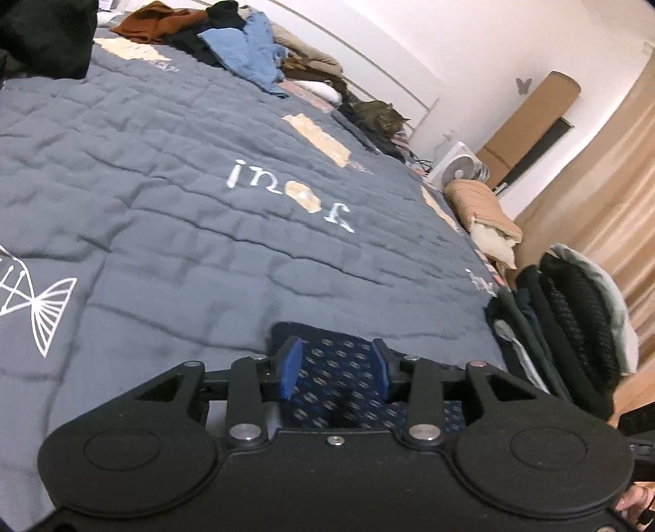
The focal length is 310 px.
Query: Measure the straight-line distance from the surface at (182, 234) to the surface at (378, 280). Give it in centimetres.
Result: 25.6 centimetres
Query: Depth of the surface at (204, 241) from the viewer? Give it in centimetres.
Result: 24.6 centimetres
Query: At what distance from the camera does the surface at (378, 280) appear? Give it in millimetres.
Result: 403 millimetres
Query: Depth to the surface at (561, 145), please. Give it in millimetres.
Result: 1449 millimetres
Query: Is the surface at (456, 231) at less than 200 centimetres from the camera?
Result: yes
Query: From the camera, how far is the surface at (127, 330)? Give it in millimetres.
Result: 152 millimetres
